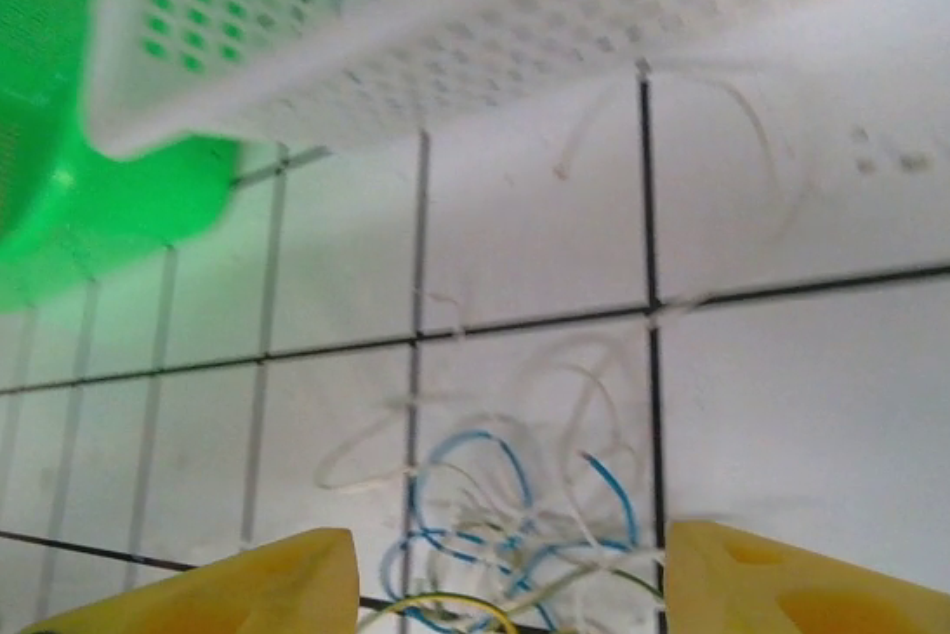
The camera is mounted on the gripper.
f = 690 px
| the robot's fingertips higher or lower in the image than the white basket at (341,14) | lower |
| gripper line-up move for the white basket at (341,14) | 1.5 in left, 2.5 in up |
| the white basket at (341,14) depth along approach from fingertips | 4.2 in |
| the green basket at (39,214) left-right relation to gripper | left |
